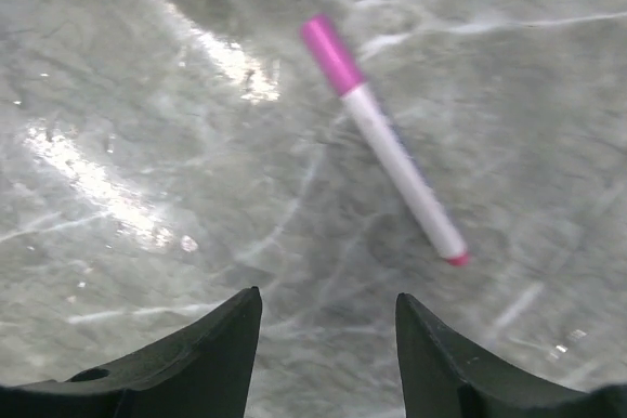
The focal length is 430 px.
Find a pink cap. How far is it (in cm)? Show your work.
Position in the image: (336, 61)
Endpoints: (309, 19), (353, 88)
Apparent size = √((353 - 309)² + (88 - 19)²) = 82 px
Actual size ≈ 3.1 cm
Depth = focal length × actual size / apparent size = 430 × 3.1 / 82 = 16.3 cm
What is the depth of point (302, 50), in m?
0.172
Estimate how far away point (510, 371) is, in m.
0.082
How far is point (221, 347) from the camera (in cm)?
10.4
